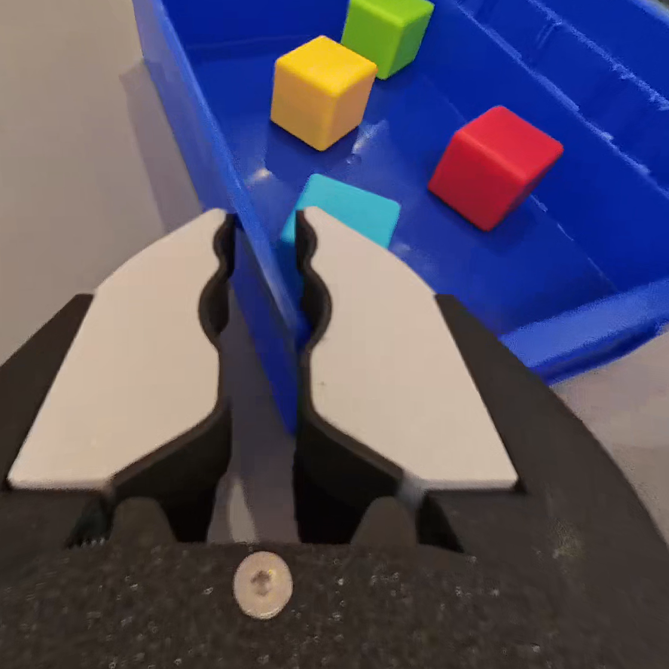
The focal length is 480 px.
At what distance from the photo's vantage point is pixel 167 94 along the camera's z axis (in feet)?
0.708

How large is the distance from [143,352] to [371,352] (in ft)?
0.126

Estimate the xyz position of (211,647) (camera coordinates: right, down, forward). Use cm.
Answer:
(-1.2, 2.8, 4.9)

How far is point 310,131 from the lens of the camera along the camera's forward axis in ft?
0.849

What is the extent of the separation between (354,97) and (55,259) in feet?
0.575

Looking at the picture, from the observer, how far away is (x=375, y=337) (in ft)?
0.286

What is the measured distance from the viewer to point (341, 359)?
8.3cm

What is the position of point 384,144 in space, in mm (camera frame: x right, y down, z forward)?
(30, -116, 283)

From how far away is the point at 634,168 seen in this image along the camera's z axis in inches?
9.28

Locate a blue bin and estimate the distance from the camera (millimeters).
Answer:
(628,73), 224 millimeters

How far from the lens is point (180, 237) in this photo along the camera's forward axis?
0.105 metres

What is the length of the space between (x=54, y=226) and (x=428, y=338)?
203 millimetres

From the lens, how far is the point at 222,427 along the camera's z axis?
0.074 metres

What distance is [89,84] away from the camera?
0.851 ft
